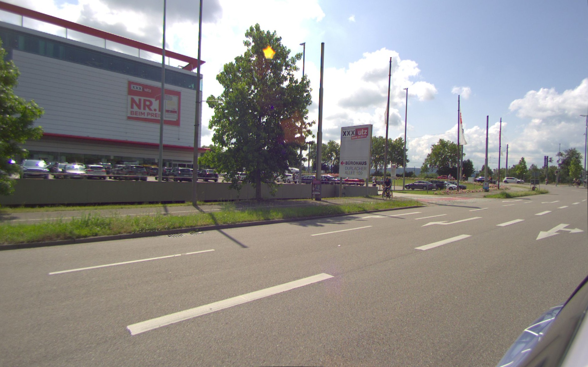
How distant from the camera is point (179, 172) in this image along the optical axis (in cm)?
3201

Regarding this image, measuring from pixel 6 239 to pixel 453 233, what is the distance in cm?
1140

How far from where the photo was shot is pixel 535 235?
8.46 meters

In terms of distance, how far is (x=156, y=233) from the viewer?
8.64m

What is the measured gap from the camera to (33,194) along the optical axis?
1585 cm

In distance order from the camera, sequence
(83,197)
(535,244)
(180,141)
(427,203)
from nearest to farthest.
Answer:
(535,244)
(83,197)
(427,203)
(180,141)

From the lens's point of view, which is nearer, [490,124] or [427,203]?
[427,203]

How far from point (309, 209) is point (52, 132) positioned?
64353mm

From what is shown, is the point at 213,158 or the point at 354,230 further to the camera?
the point at 213,158

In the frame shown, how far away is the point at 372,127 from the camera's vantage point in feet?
79.6

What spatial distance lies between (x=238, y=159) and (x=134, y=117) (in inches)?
2333

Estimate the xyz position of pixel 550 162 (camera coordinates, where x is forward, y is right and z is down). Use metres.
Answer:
(66.79, 57.26, -3.61)

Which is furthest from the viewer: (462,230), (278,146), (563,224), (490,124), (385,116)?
(490,124)

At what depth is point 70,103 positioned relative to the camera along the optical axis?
59260 millimetres

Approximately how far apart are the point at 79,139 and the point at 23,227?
59089mm

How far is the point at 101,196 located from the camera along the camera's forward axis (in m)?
17.8

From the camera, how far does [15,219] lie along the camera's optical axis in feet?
30.1

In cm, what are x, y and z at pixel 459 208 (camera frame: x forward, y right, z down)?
(1749, 973, 156)

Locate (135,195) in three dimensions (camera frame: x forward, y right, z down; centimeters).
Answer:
(1903, -966, 95)

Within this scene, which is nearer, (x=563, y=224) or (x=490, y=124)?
(x=563, y=224)

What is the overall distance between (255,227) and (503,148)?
49984 mm

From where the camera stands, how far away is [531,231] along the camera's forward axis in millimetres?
9306

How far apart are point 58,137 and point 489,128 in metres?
69.2
